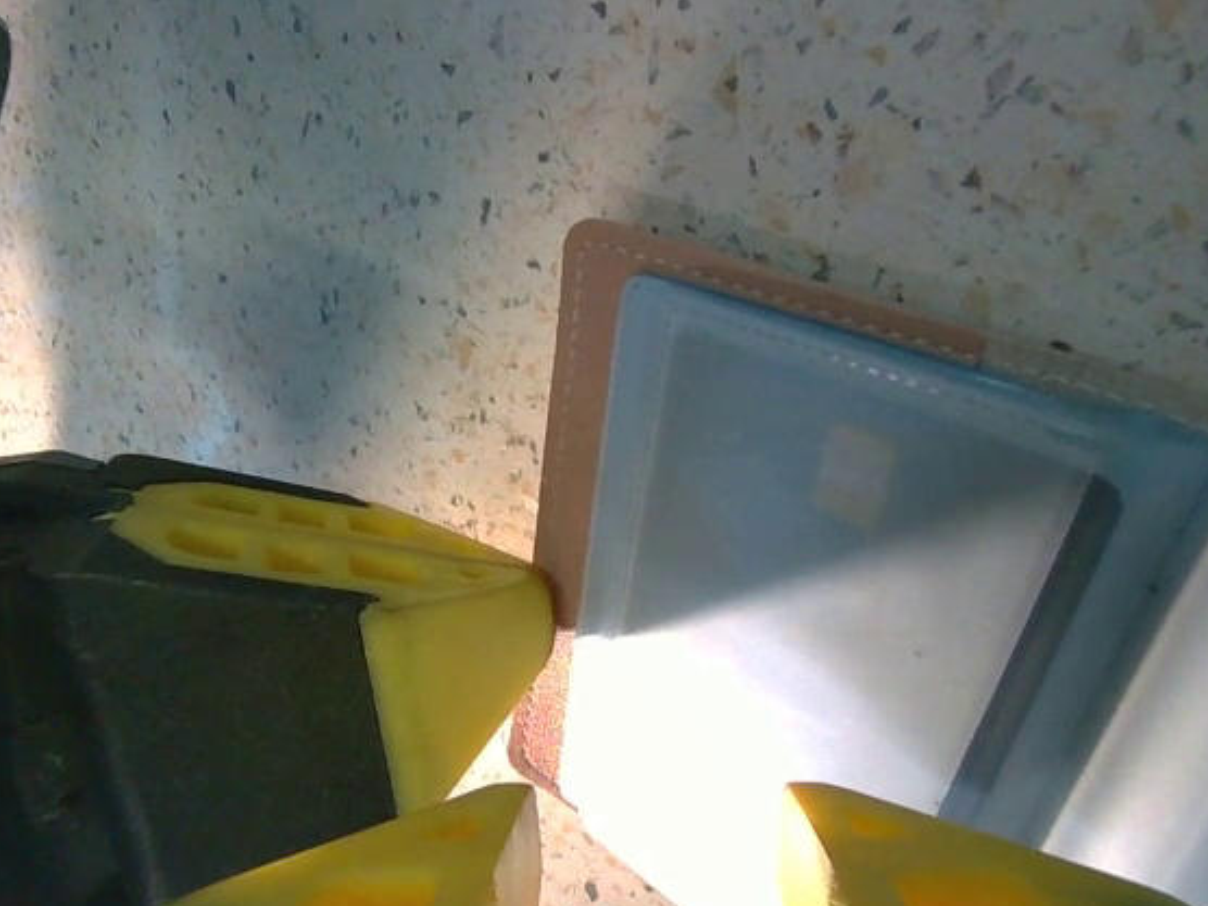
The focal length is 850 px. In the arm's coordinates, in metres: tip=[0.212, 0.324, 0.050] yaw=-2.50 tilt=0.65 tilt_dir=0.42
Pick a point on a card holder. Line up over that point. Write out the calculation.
Card holder: pixel (602, 331)
Where the gripper would land: (784, 711)
Offset right in the picture ~ -0.037 m
Offset up in the picture ~ 0.047 m
Picture right, in the arm's axes = (cos(yaw), sin(yaw)) = (cos(-2.50), sin(-2.50)) = (-0.801, -0.598)
Picture up, in the arm's axes = (-sin(yaw), cos(yaw)) = (0.598, -0.801)
Move = offset right * picture right + offset up * picture up = -0.037 * (-0.801, -0.598) + 0.047 * (0.598, -0.801) = (0.058, -0.016) m
New position = tip + move = (0.212, 0.324) + (0.058, -0.016) = (0.270, 0.308) m
Length of the move = sqrt(0.058**2 + (-0.016)**2) = 0.060 m
Lined up to begin with (within 0.02 m)? 0.060 >= 0.02, so no
